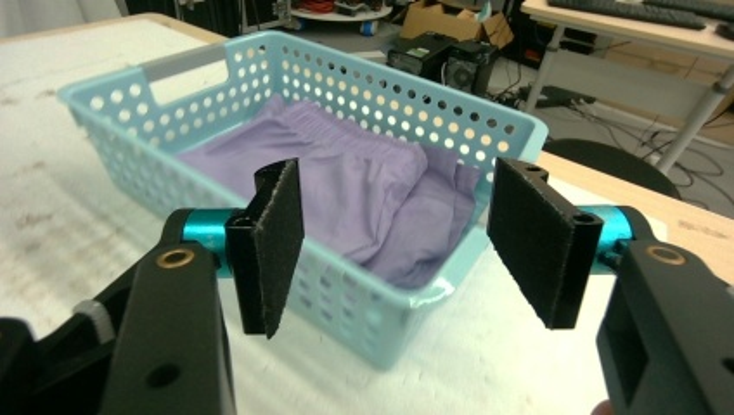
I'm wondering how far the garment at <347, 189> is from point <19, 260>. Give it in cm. The garment at <347, 189> lies at a distance from point <19, 260> of about 23 centimetres.
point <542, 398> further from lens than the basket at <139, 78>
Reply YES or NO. NO.
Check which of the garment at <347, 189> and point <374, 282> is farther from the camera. Out of the garment at <347, 189> and point <374, 282>, the one further from the camera is the garment at <347, 189>.
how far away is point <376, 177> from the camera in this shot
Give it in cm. Measured from the camera, point <376, 177> is 30 centimetres away.
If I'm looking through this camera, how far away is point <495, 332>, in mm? Seen from the camera, point <495, 332> lies at a depth of 242 millimetres.
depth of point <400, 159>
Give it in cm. The distance between the lens and point <400, 159> is 32 centimetres.
